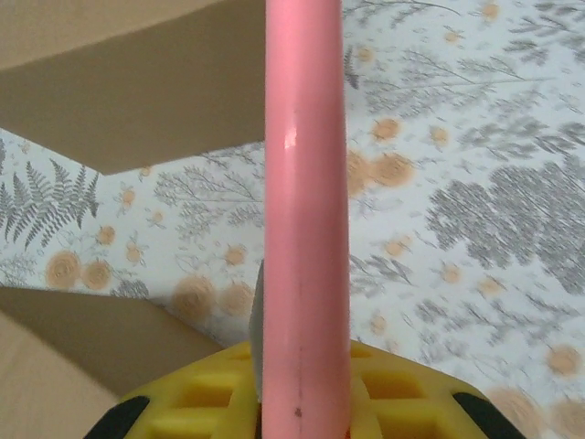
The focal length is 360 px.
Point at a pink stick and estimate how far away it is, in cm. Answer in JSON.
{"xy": [305, 393], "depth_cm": 5.2}
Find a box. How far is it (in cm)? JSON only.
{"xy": [121, 86], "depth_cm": 23.5}
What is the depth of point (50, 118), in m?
0.259
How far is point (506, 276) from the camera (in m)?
0.271
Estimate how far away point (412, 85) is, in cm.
32.4
